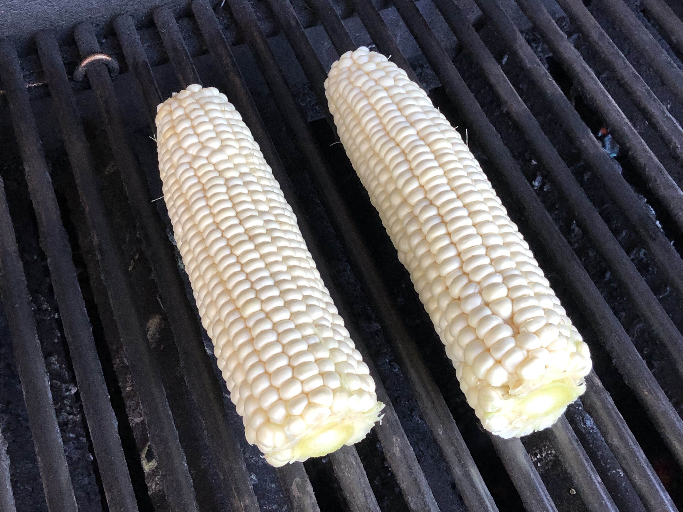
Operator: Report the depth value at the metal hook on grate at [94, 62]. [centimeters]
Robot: 43.6 centimeters
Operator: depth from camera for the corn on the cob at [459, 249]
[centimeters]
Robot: 33.8 centimeters
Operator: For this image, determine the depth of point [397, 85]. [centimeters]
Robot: 38.4 centimeters
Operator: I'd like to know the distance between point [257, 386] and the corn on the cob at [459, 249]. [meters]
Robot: 0.099 meters
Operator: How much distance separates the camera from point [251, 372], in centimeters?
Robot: 31.7 centimeters
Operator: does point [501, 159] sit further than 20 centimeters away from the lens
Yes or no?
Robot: yes
